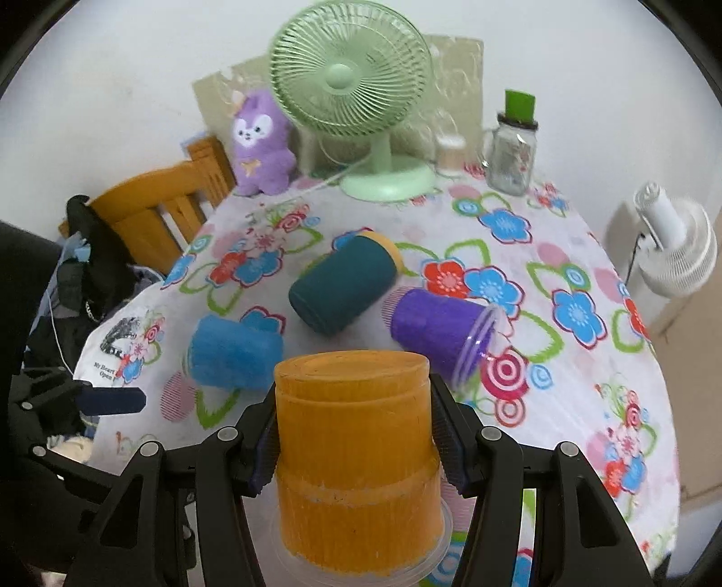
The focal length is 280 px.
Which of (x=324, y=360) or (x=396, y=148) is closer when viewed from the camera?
(x=324, y=360)

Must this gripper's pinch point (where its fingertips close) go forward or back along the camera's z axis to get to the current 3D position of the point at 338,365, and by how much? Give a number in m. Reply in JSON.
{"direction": "back", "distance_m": 0.035}

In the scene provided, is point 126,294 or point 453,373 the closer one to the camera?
point 453,373

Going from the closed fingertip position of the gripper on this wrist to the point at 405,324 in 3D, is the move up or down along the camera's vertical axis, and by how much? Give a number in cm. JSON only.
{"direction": "up", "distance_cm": 2.4}

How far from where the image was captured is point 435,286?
0.984 feet

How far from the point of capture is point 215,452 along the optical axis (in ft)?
0.214

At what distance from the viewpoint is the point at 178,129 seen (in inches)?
18.24

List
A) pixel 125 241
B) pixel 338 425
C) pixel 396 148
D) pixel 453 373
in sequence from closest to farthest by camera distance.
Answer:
pixel 338 425 → pixel 453 373 → pixel 396 148 → pixel 125 241

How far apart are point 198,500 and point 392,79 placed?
0.381m

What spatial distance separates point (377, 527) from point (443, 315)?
0.158 m

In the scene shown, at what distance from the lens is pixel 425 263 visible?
325mm

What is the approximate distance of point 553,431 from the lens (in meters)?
0.181

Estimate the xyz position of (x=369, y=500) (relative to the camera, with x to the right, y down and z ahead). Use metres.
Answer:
(0.003, 0.058, 0.069)

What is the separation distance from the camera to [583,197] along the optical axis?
0.494 metres

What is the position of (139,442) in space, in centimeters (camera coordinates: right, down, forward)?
(-24.7, 15.1, 21.3)

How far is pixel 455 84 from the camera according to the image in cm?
37.8

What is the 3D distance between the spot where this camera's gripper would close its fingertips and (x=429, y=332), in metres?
0.092

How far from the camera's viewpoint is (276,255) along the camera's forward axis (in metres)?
0.373

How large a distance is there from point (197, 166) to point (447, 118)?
1.829 feet

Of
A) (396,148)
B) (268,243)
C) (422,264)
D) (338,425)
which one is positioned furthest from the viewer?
(396,148)

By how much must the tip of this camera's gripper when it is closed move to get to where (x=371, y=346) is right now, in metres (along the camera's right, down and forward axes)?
(0.011, -0.001, 0.136)

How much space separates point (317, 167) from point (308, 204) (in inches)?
6.67

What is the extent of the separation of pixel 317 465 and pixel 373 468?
0.054 ft

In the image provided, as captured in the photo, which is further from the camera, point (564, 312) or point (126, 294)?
point (126, 294)

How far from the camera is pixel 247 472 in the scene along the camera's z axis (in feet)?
0.210

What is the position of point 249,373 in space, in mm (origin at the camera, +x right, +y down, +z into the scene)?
(-90, 53, 213)

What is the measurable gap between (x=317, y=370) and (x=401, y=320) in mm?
146
